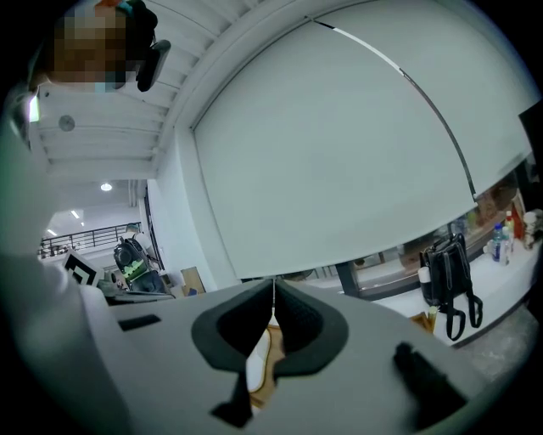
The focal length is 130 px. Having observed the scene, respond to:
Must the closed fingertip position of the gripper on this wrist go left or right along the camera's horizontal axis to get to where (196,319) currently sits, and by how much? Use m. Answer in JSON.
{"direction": "left", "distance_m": 0.030}

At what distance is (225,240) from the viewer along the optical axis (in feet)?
3.744

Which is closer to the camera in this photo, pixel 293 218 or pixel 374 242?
pixel 374 242

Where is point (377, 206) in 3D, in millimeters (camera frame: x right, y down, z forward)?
(494, -52, 509)

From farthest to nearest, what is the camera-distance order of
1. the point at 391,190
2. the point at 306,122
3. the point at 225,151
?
the point at 225,151 > the point at 306,122 > the point at 391,190

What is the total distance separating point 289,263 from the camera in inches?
31.60

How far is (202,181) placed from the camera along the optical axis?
1240 mm

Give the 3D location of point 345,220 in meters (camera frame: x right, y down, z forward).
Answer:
(0.369, 0.013, 0.597)

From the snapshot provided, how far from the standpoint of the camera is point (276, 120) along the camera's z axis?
723 mm

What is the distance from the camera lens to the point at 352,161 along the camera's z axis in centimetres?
54.1

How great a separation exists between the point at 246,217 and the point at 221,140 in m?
0.767

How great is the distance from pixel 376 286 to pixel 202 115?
2.354 m

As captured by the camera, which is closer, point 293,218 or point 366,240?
point 366,240

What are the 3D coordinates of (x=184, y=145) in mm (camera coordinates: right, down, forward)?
(-1023, -840, 1205)

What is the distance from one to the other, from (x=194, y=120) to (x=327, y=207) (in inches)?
73.33

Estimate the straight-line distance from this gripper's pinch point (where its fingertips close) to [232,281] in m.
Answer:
1.183

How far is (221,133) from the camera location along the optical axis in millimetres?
1018

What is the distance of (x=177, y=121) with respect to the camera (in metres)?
1.190

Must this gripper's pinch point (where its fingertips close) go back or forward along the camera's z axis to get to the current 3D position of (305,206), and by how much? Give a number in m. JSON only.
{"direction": "forward", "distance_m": 0.599}

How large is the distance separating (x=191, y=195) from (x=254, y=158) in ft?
2.384

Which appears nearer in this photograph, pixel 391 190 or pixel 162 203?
pixel 391 190

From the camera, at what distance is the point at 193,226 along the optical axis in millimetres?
1040

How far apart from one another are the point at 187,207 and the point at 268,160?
2.828 feet

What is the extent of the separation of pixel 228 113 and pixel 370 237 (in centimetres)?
143.1

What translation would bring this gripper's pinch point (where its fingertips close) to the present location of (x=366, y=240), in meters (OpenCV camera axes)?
(0.471, 0.061, 0.445)

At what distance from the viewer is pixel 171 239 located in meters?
1.579

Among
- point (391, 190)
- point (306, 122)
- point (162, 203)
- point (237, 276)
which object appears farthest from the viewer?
point (162, 203)
